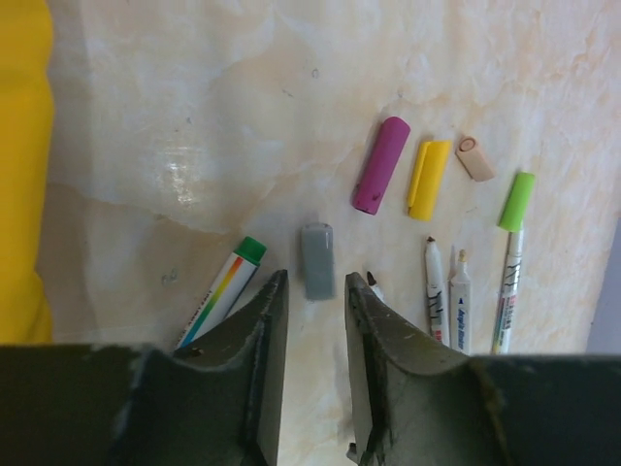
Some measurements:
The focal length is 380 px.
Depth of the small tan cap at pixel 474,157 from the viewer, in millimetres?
211 mm
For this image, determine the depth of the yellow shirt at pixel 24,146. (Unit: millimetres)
74 mm
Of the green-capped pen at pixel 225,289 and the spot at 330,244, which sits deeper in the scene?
The spot at 330,244
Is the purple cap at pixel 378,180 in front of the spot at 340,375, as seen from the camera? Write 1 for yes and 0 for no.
1
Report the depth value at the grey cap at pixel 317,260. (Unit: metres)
0.154 m
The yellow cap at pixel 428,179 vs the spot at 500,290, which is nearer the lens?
The yellow cap at pixel 428,179
